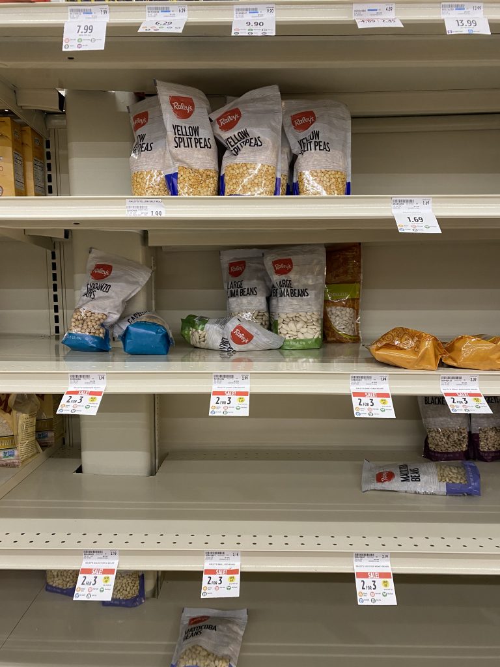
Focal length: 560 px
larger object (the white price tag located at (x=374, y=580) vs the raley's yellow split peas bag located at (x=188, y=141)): raley's yellow split peas bag
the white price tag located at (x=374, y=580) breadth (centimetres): 6.7
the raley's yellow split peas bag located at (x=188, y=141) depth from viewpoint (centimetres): 112.1
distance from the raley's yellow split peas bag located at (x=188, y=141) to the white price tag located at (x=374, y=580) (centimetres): 90.3
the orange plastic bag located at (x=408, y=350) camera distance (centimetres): 106.8
